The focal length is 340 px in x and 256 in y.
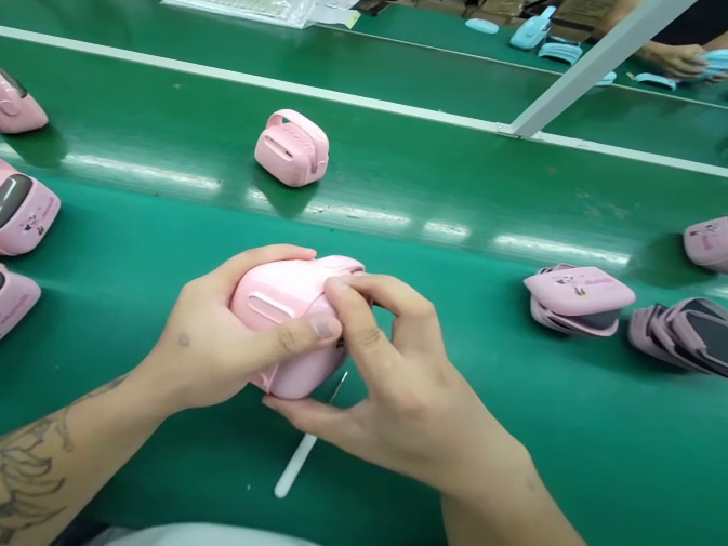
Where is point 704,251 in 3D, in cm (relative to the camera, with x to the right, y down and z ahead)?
(51.4, -5.2, 64.1)

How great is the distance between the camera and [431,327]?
0.20 metres

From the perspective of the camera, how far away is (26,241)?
0.966 ft

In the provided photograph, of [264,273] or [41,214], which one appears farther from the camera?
[41,214]

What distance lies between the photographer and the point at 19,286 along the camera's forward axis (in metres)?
0.26

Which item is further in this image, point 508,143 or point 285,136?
point 508,143

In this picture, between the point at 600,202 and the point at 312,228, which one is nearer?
the point at 312,228

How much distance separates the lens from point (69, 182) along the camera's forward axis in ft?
1.23

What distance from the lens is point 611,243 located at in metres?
0.62

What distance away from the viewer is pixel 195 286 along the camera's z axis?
20.1 centimetres

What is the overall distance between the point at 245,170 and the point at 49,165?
278 mm

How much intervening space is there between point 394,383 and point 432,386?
22 mm

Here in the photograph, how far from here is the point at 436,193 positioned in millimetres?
569

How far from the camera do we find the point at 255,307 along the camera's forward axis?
19.9cm

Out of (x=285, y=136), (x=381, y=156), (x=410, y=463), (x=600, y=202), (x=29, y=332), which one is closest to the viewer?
(x=410, y=463)

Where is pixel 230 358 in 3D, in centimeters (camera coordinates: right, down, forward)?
(-6.8, 5.7, 17.3)

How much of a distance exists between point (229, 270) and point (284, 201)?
0.29 meters

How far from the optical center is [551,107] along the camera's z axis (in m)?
0.64

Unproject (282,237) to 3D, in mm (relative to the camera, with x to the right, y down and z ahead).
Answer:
(-104, -59, 420)

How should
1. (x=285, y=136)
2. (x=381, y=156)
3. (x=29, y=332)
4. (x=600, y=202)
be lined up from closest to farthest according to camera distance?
1. (x=29, y=332)
2. (x=285, y=136)
3. (x=381, y=156)
4. (x=600, y=202)

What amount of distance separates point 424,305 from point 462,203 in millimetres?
421

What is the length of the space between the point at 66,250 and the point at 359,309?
1.182ft

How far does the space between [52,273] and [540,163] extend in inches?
32.15
